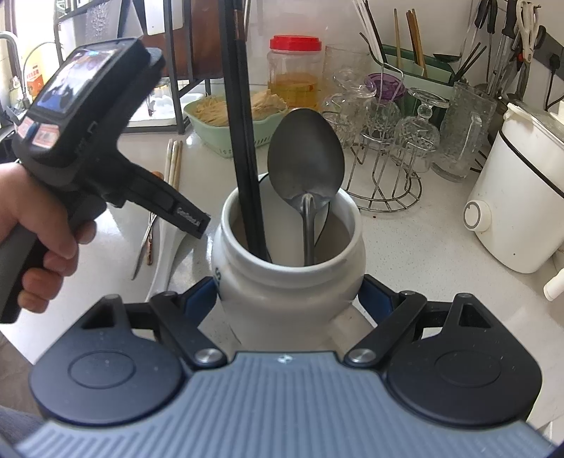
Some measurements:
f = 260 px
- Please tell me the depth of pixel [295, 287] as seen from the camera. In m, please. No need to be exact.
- 0.10 meters or so.
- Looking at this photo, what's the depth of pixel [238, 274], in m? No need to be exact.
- Estimated at 0.10 meters.
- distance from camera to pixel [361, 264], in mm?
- I'd say 111 millimeters.
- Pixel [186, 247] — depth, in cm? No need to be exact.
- Pixel [186, 247] sits about 26 centimeters away.
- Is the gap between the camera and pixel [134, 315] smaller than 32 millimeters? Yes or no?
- No
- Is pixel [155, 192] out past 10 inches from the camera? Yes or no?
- No
